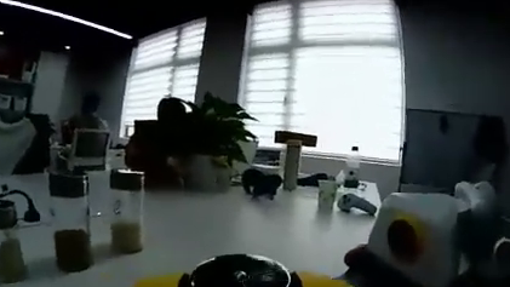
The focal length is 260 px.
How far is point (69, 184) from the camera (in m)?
0.246
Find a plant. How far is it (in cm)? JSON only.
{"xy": [213, 124], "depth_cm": 91.1}
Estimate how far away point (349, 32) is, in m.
2.120
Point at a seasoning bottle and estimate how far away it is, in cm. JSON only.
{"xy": [68, 187], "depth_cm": 24.5}
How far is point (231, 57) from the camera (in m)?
2.771
